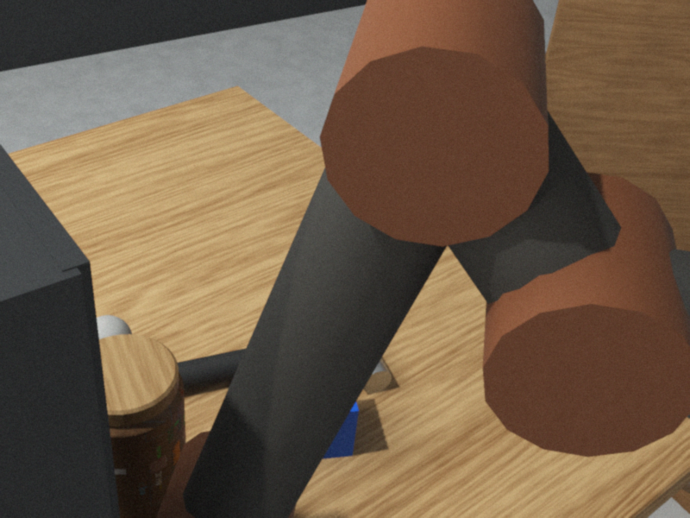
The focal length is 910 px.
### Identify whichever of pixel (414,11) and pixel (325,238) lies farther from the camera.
Pixel (325,238) lies farther out.

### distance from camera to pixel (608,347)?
Around 12.5 in.

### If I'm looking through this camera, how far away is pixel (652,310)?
12.2 in from the camera.

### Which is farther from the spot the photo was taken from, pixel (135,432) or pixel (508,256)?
That's pixel (135,432).

